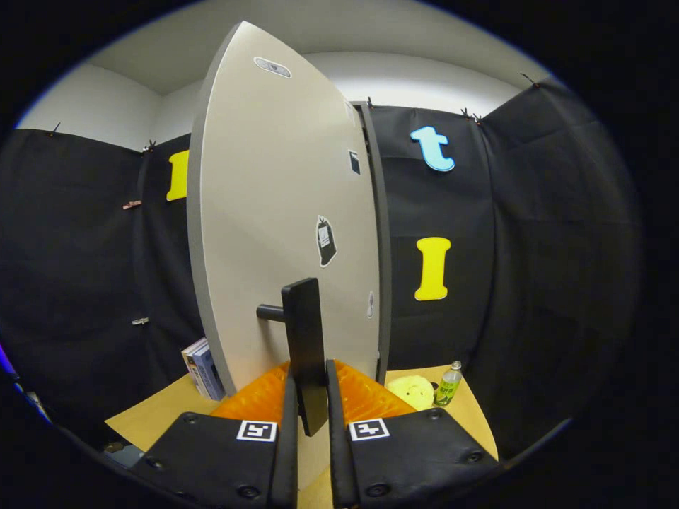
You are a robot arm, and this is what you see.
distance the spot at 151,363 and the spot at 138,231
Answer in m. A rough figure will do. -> A straight line from the spot at 151,363 to the spot at 138,231 would be 0.78 metres long.
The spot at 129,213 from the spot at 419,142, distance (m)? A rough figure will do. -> The distance of the spot at 129,213 from the spot at 419,142 is about 1.42 metres.
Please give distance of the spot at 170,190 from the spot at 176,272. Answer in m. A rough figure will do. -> A string stretched from the spot at 170,190 to the spot at 176,272 would measure 0.44 metres.
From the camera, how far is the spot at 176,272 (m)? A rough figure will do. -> From where the picture was taken, the spot at 176,272 is about 0.84 metres away.
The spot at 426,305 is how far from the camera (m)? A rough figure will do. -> In camera coordinates, the spot at 426,305 has a depth of 1.00 metres.
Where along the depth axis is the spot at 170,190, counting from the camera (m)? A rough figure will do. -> Measured from the camera, the spot at 170,190 is 0.81 metres away.
